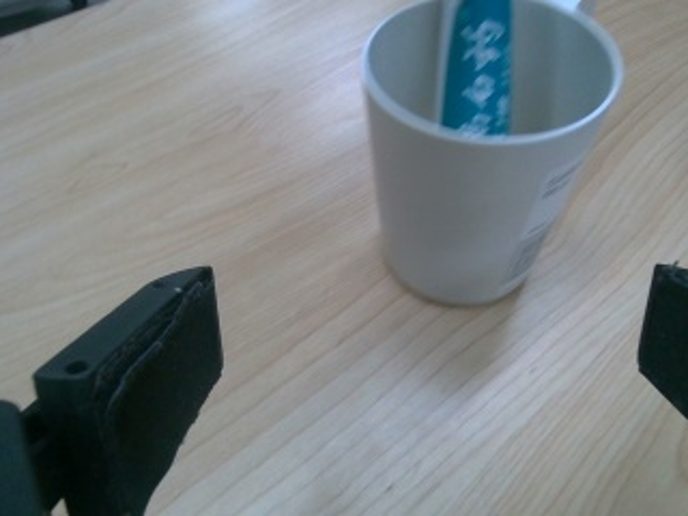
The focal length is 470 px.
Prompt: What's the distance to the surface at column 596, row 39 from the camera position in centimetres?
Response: Estimated at 13.8 cm.

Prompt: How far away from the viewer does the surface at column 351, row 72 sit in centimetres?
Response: The depth is 30.0 cm.

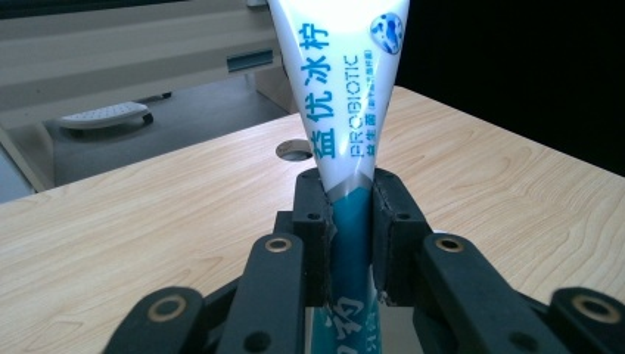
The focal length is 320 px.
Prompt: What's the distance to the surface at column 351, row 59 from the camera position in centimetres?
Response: Estimated at 8.5 cm.

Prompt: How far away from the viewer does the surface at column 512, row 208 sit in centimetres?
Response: The depth is 29.5 cm.

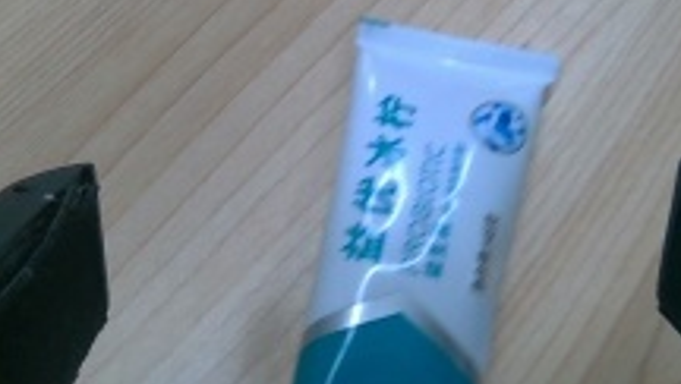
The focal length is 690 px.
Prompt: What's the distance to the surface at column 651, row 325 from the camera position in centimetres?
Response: Estimated at 14.4 cm.

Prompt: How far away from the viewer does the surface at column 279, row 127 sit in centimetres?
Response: The depth is 16.4 cm.

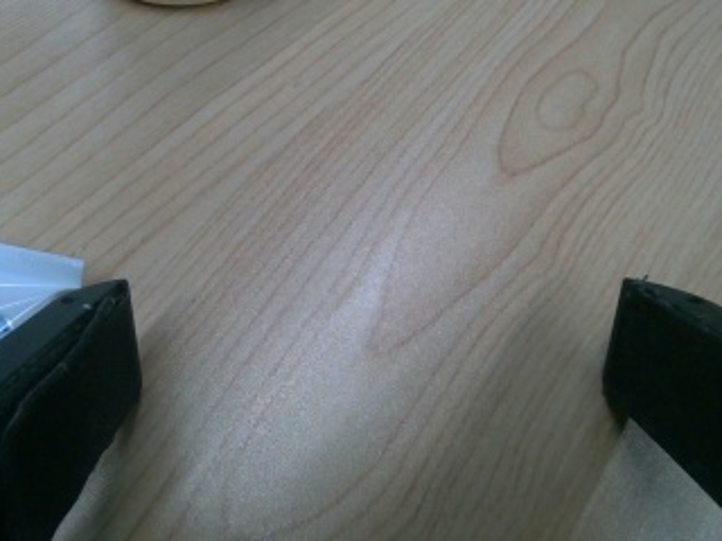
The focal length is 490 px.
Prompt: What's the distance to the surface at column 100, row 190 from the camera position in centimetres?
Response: Estimated at 11.2 cm.

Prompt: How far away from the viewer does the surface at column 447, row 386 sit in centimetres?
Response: The depth is 9.8 cm.

